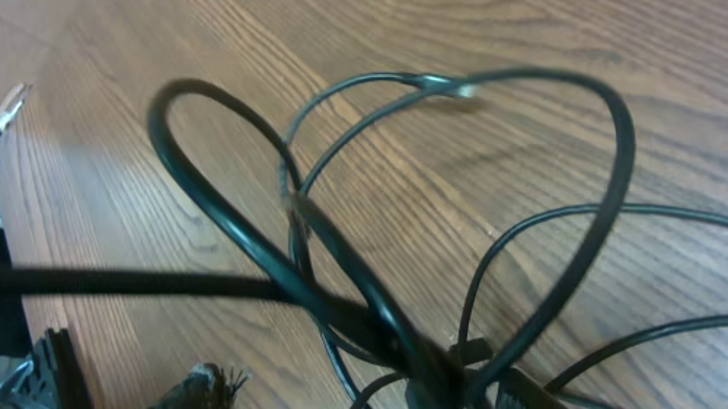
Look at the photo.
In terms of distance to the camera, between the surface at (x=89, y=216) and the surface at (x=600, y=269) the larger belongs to the surface at (x=89, y=216).
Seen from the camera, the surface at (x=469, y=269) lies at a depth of 0.280 m.
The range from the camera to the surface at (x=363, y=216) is 0.330 m.
